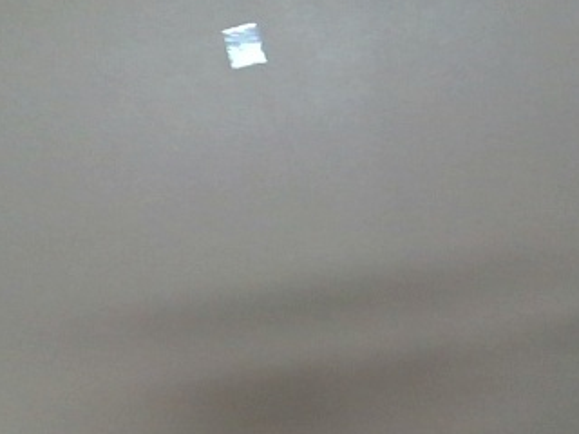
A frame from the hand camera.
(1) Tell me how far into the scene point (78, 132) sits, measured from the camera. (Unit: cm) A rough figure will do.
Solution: approx. 54 centimetres
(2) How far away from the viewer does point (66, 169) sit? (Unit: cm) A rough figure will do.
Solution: approx. 55 centimetres
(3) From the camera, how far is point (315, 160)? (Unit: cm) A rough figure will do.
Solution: approx. 54 centimetres
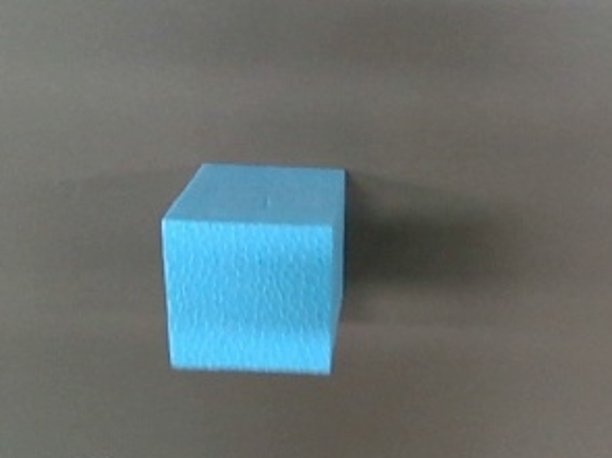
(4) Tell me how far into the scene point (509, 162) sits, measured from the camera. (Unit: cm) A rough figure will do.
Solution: approx. 33 centimetres
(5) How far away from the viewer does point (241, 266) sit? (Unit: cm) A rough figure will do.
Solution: approx. 29 centimetres
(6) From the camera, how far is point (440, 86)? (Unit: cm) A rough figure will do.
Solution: approx. 32 centimetres
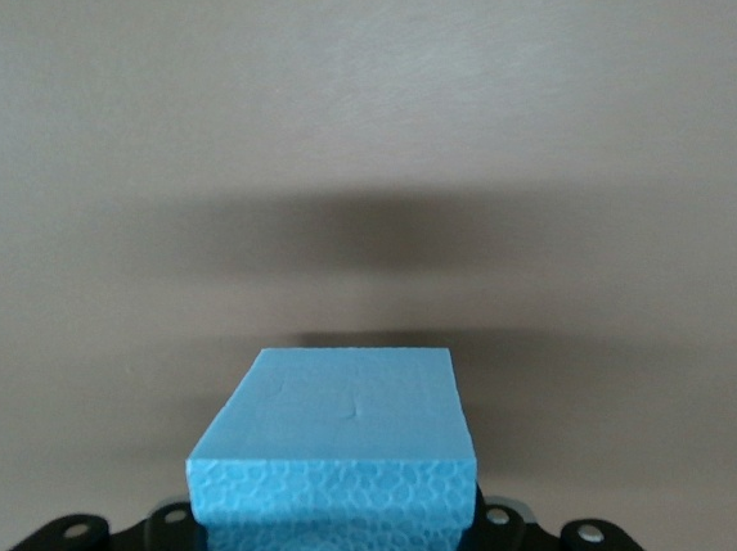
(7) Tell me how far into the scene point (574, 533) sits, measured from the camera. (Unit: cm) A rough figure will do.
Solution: approx. 10 centimetres
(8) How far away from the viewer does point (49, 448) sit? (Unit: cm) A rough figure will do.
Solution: approx. 21 centimetres
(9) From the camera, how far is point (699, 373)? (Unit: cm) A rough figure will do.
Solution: approx. 17 centimetres
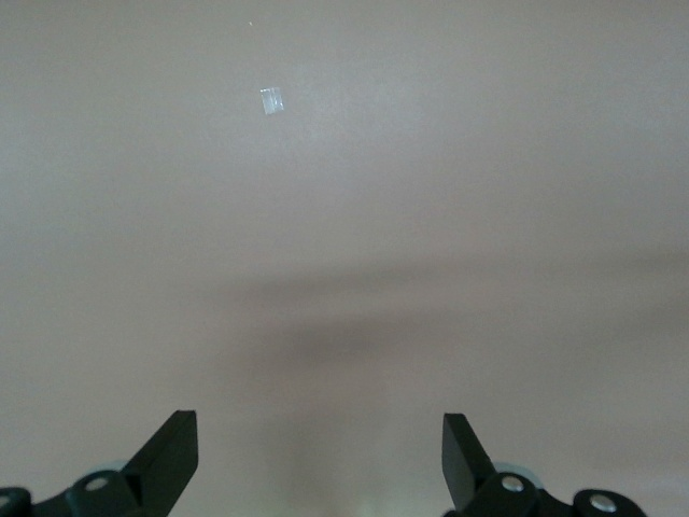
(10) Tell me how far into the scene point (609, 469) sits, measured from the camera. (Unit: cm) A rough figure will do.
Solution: approx. 65 centimetres
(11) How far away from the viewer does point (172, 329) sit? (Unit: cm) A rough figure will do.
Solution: approx. 59 centimetres
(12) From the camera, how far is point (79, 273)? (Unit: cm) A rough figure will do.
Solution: approx. 57 centimetres
